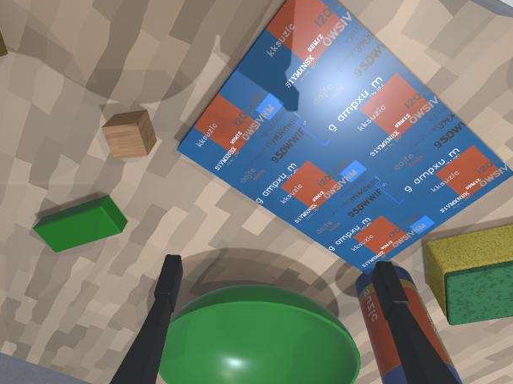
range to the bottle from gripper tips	17.1cm.
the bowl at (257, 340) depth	35.7cm.
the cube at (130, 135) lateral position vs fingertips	Left by 8.9cm.
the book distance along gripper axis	10.8cm.
